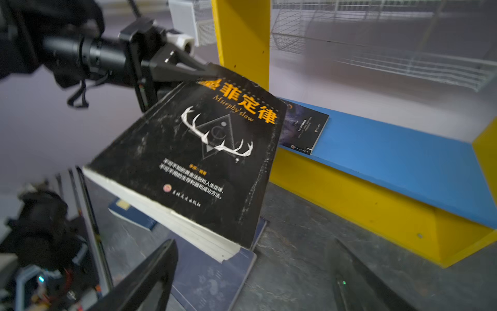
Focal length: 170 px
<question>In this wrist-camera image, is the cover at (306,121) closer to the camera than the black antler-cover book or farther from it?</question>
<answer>farther</answer>
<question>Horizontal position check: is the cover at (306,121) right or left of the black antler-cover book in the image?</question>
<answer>right</answer>
